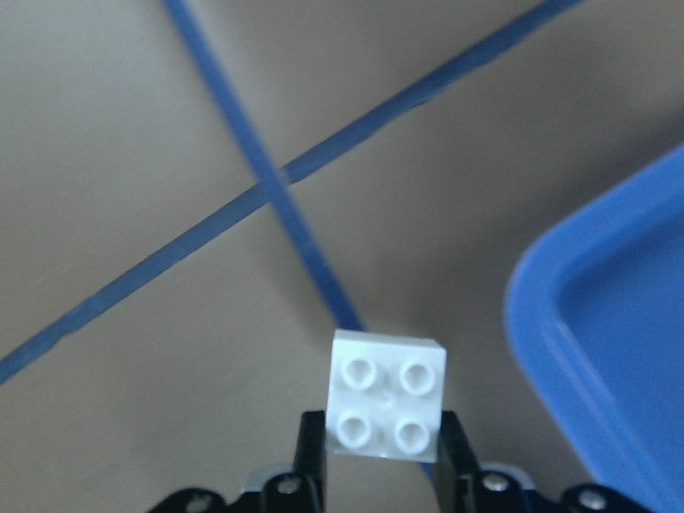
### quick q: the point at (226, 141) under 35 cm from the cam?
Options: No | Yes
Yes

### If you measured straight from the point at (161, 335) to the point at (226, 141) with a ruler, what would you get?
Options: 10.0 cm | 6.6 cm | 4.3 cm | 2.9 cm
10.0 cm

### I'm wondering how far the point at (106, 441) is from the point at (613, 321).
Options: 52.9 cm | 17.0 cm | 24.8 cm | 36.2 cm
24.8 cm

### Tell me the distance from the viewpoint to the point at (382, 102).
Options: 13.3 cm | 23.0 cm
23.0 cm

